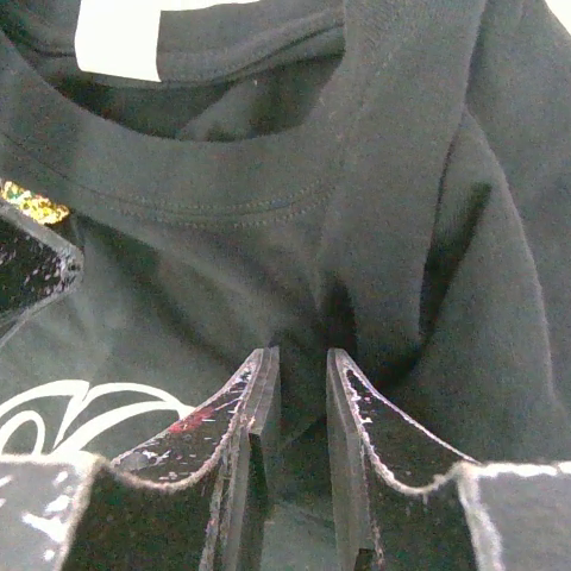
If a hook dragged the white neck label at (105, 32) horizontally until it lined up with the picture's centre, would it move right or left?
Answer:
Right
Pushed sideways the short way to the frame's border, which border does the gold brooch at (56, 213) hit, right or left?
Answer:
Left
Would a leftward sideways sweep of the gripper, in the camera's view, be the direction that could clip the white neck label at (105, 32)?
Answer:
Yes
